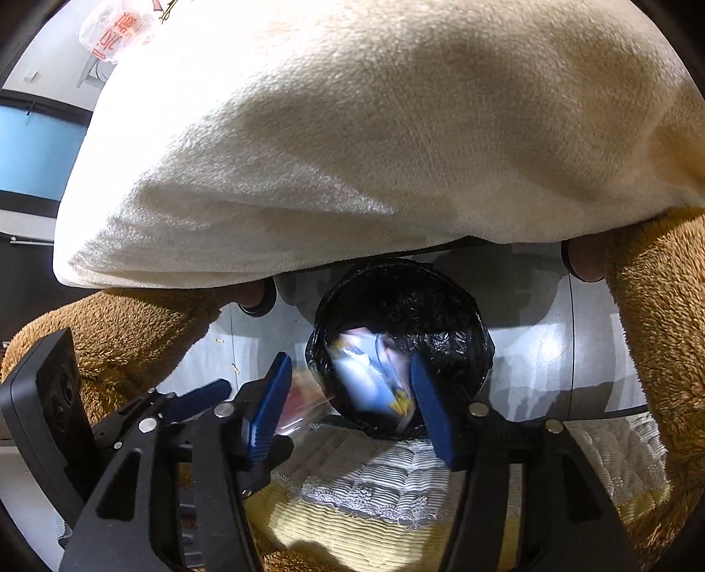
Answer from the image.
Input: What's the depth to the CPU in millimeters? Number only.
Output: no CPU visible
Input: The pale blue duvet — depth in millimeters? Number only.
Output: not in the image
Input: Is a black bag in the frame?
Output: yes
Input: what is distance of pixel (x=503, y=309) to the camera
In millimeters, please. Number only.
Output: 404
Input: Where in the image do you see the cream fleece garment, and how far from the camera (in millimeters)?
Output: (x=375, y=131), 63mm
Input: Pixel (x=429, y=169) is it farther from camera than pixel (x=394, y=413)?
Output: no
